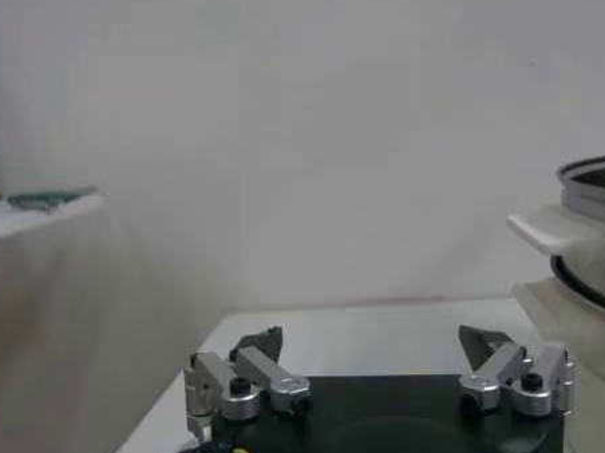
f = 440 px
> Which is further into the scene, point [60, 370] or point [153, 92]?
Point [60, 370]
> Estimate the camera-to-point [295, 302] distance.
Around 68.5 cm
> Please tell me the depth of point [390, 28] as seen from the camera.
Around 55.9 cm
